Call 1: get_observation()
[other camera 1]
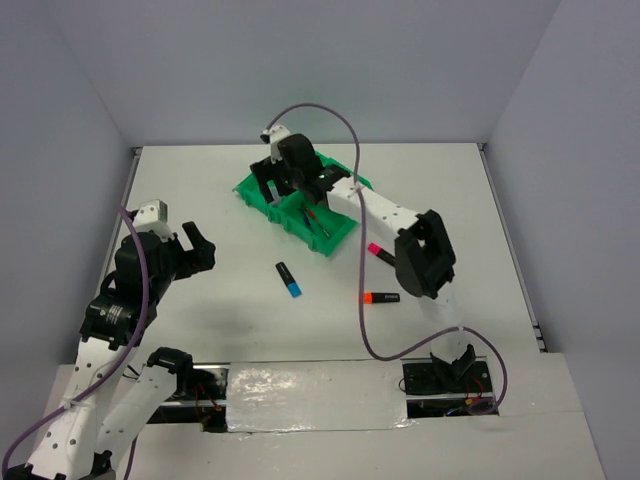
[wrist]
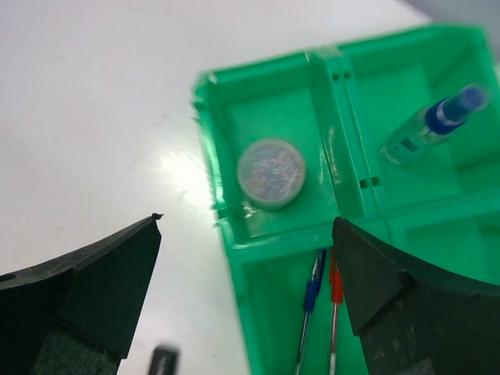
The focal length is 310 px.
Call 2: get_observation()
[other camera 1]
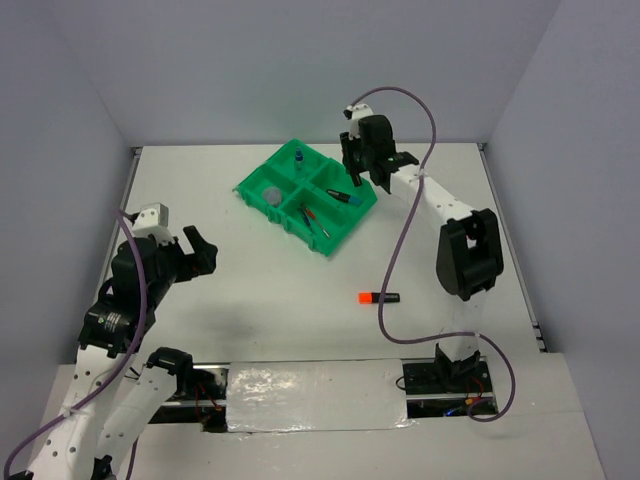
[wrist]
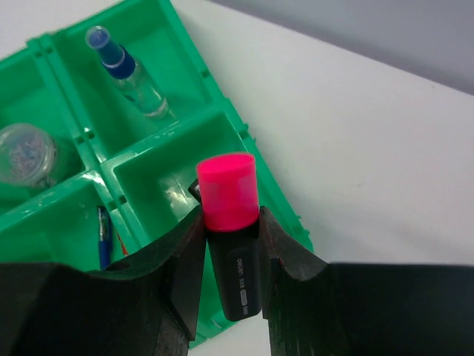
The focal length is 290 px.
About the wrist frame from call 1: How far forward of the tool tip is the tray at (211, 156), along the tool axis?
Approximately 9.0 cm
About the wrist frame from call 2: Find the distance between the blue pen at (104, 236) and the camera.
Approximately 29.5 cm
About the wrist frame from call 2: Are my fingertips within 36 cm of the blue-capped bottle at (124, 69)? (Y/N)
Y
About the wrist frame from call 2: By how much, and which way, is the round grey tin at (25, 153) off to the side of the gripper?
19.5 cm to the left
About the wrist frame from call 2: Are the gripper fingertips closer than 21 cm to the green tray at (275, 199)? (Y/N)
Y
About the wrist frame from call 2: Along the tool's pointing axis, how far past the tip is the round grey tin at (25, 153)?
Approximately 10.3 cm
